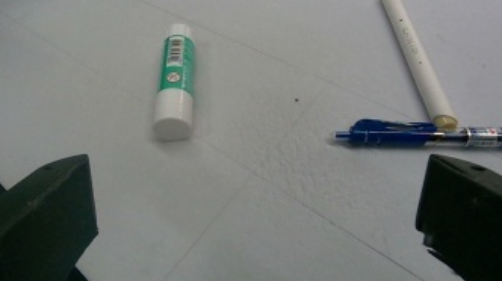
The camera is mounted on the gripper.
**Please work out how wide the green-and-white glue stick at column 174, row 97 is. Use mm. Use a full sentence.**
The real width of the green-and-white glue stick at column 174, row 97 is roughly 22 mm.

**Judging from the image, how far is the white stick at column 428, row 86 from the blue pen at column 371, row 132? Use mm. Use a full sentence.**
The distance of the white stick at column 428, row 86 from the blue pen at column 371, row 132 is about 54 mm.

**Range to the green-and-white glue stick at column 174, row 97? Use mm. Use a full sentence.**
The green-and-white glue stick at column 174, row 97 has a depth from the camera of 217 mm.

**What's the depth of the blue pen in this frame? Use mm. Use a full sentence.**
The depth of the blue pen is 201 mm.

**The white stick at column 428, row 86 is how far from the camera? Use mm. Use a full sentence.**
From where the picture was taken, the white stick at column 428, row 86 is about 213 mm away.

